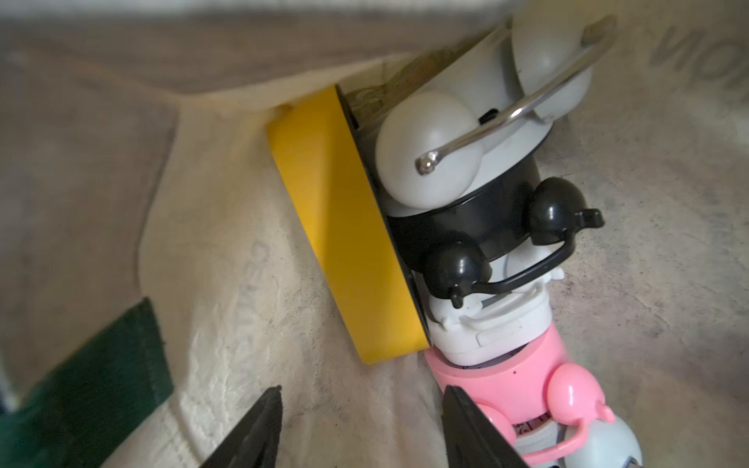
lateral correction for the yellow slab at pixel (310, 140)	Left by 3 centimetres
forward gripper travel left to the yellow slab	8 centimetres
